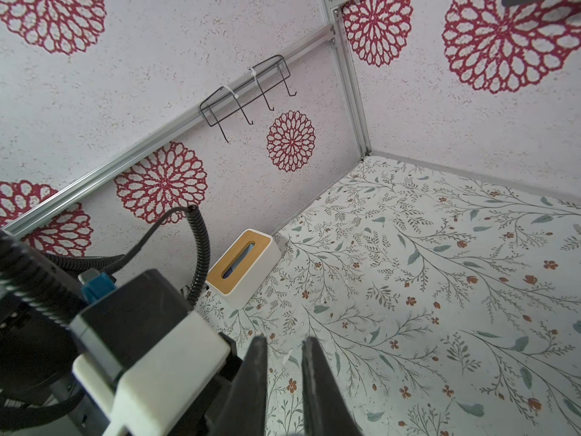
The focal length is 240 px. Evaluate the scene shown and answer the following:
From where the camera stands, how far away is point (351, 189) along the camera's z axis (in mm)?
724

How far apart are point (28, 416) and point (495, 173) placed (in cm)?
77.1

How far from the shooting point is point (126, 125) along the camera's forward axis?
0.522m

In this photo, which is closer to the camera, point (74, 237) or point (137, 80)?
point (137, 80)

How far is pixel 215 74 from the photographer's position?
0.573m

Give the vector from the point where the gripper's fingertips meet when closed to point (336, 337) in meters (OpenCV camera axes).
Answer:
(0.086, 0.154, 0.353)

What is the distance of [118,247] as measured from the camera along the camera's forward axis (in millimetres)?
601

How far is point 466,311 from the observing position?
0.395m

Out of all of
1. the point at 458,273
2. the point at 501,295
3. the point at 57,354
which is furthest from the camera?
the point at 458,273

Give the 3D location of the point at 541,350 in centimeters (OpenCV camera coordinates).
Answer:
(33.1, 16.2, 33.0)

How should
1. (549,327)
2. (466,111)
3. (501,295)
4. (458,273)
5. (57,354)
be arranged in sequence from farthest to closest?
(466,111)
(458,273)
(501,295)
(549,327)
(57,354)

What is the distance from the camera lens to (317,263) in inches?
23.06

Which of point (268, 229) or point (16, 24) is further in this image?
point (268, 229)

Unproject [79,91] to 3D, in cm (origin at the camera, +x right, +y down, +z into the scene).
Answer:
(-41.7, -23.4, 46.5)

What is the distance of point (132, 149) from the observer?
52.1 cm

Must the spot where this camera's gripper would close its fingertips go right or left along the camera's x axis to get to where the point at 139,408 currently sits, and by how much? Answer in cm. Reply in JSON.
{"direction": "left", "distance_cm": 4.1}

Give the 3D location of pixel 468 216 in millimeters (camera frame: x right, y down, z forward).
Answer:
(366, -4, 509)

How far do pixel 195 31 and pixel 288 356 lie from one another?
650 millimetres

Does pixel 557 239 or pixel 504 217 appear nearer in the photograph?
pixel 557 239

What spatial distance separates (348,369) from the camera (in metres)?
0.406

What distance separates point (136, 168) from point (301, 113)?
0.464 metres

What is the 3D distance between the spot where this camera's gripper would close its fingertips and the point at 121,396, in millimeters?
54

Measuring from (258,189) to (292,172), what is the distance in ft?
0.399

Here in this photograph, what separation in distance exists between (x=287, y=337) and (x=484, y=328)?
0.325 meters

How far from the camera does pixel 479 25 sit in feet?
1.430

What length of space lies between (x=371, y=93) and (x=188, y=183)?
57.8 cm

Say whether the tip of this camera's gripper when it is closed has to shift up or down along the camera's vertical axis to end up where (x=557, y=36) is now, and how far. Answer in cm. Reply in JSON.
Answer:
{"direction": "up", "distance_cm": 30.7}
